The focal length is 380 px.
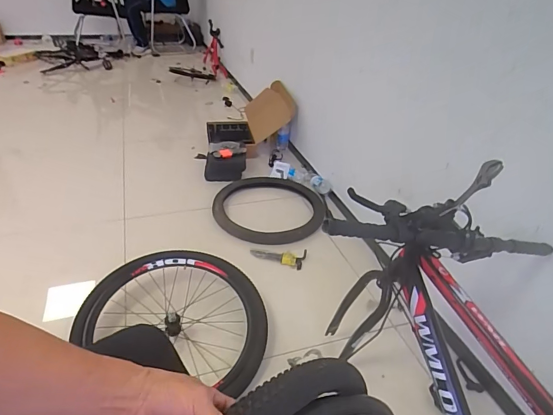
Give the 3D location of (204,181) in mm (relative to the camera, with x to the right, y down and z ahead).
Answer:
(-395, -139, 2063)

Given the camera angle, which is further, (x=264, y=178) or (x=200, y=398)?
(x=264, y=178)

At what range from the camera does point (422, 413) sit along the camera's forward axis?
3.180 feet

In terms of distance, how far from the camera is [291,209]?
5.433 feet

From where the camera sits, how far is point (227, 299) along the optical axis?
45.50 inches

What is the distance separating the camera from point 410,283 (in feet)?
2.724

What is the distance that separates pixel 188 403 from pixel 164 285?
900 mm

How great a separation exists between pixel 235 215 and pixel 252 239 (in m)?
0.230

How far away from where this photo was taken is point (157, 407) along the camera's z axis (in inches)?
15.29

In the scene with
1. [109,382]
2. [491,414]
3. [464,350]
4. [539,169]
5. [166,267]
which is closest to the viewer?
[109,382]

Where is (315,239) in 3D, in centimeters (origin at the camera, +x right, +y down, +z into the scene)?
(14.8, 12.3, 145.4)

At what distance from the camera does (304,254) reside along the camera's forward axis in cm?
141.8

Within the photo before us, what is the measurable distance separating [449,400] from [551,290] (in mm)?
358

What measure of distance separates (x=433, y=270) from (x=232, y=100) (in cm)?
228.8

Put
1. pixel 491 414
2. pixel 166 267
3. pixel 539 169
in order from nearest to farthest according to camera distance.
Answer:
1. pixel 539 169
2. pixel 491 414
3. pixel 166 267

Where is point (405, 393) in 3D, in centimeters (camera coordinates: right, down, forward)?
(34.1, 49.3, 101.2)

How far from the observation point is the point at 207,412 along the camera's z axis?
15.36 inches

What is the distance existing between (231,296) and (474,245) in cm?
70.9

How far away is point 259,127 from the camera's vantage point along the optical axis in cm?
214.4

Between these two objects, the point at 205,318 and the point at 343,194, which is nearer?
the point at 205,318

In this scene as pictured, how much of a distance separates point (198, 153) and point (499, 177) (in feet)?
5.065

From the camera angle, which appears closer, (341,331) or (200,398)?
(200,398)

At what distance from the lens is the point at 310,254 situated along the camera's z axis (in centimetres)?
141.4
